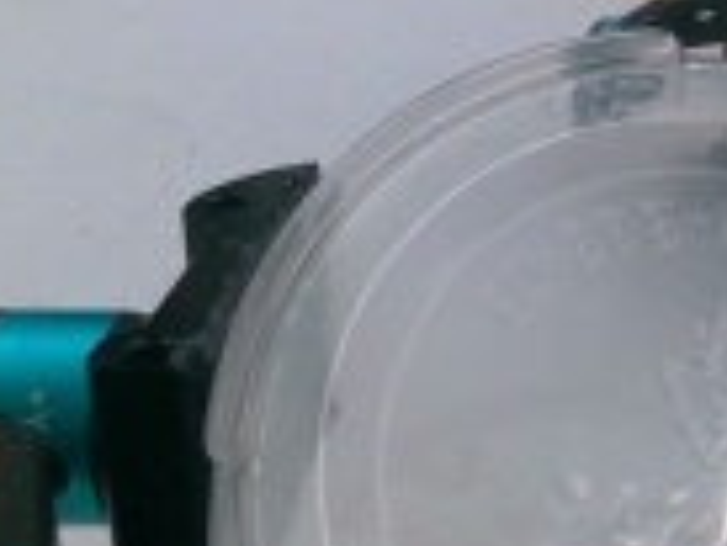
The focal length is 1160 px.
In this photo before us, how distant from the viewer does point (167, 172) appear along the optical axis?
42.0 centimetres

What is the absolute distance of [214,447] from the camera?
0.079 meters

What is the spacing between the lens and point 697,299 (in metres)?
0.078

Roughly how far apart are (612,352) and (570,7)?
49.5 cm

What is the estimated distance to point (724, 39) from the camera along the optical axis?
364mm

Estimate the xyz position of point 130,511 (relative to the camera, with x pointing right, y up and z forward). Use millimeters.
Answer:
(-16, -16, 83)

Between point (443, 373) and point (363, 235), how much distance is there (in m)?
0.011

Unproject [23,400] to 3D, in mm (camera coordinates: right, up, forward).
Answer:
(-24, -9, 86)

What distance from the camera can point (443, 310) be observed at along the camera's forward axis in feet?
0.268

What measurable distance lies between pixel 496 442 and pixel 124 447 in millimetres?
25

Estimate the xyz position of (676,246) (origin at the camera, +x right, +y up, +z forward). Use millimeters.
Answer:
(22, 2, 79)

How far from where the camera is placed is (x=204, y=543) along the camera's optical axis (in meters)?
0.083

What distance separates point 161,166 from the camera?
425 millimetres

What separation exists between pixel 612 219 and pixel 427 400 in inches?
0.72

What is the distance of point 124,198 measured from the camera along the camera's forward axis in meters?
0.408

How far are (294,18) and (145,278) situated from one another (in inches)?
7.69

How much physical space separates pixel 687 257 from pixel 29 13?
1.598ft

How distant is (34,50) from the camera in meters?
0.495
